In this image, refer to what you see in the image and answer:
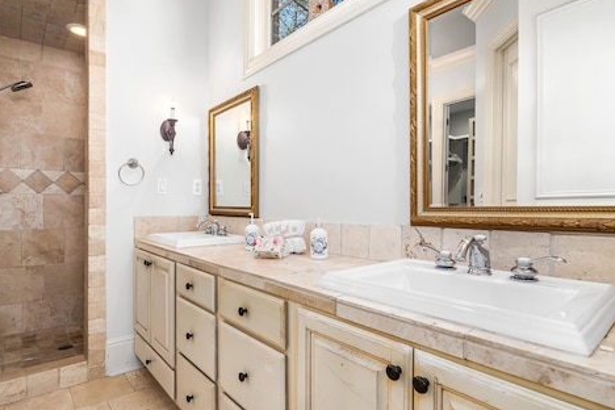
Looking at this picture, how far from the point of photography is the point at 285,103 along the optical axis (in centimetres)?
199

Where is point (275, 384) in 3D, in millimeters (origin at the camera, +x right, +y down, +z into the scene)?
(-105, 560, 1060)

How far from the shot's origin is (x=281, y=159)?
202 centimetres

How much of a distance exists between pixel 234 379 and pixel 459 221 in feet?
3.25

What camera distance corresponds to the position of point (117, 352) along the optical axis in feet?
7.16

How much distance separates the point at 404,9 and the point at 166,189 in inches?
73.2

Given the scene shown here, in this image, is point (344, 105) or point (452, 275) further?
point (344, 105)

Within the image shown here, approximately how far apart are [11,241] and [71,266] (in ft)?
1.65

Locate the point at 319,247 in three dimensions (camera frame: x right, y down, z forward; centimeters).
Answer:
(5, 19, 155)

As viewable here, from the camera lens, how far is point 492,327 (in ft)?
2.15

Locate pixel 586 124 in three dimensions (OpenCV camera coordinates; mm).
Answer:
(778, -226, 1017)

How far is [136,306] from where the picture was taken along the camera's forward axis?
220 cm

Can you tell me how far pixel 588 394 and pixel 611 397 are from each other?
0.03m

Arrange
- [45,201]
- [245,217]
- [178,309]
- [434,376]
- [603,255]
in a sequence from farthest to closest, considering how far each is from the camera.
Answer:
[45,201] → [245,217] → [178,309] → [603,255] → [434,376]

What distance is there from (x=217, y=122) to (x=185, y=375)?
1.70 meters

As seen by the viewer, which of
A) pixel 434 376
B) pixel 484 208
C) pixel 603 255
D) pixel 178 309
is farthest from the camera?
pixel 178 309

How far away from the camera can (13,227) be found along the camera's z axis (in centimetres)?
276

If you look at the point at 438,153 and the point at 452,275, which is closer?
the point at 452,275

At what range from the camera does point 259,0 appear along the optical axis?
229cm

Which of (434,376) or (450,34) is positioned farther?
(450,34)

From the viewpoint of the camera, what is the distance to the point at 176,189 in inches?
97.8

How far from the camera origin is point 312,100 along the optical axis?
182 centimetres

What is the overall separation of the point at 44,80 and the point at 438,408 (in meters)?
3.75
